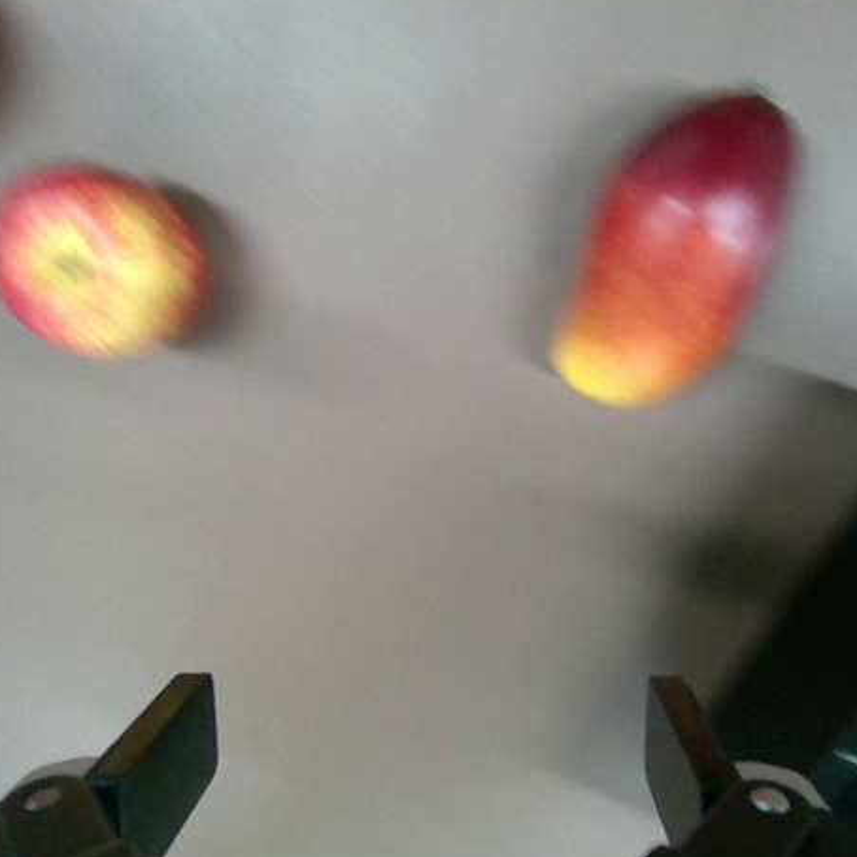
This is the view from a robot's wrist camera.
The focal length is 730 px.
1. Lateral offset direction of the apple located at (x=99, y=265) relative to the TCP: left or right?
Left
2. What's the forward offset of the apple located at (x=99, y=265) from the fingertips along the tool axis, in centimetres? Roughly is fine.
12 centimetres
